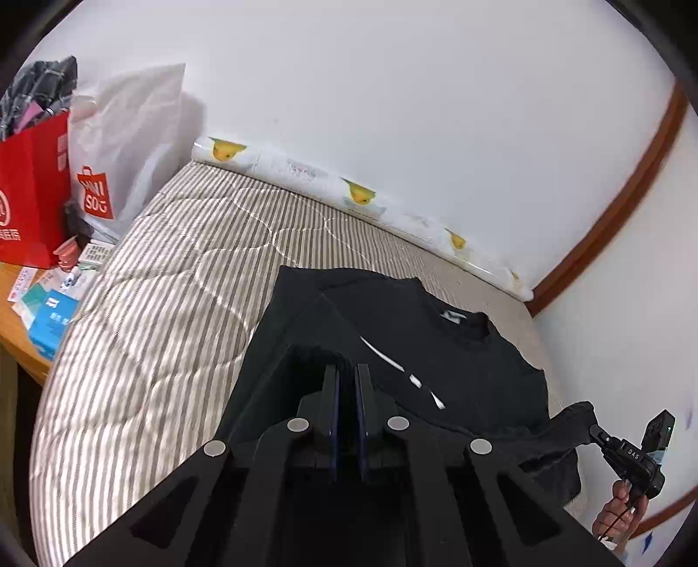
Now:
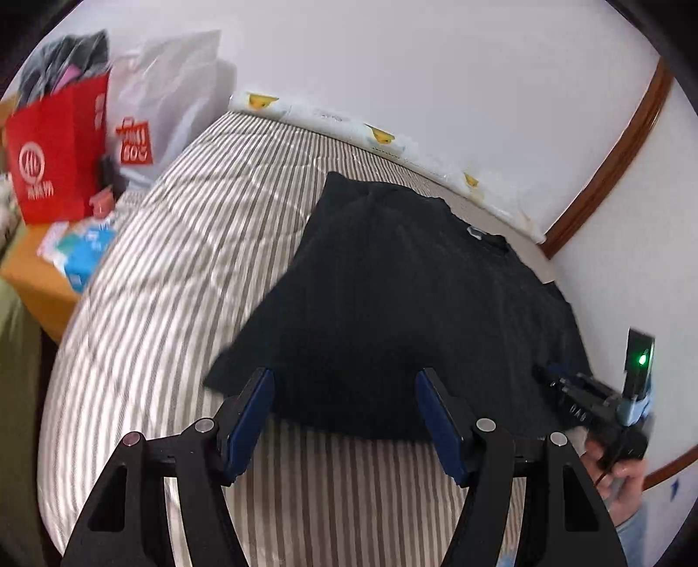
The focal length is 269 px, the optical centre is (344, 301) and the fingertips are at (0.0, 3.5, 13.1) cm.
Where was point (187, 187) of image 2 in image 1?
[125, 288]
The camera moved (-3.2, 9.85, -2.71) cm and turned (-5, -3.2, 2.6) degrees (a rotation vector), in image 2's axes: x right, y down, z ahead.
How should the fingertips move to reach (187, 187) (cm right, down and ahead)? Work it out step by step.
Same point in image 1: (125, 288)
Lens distortion: too large to triangulate
Estimated depth ≈ 22.6 cm
Right of the camera ≈ -16.2 cm
Down from the camera ≈ -11.8 cm
From the fingertips = (right, down, depth) - fingertips = (-16.2, -11.8, 22.6) - (0.0, 3.5, 13.1) = (-16.2, -15.3, 9.5) cm
Is that point where the fingertips would close? no
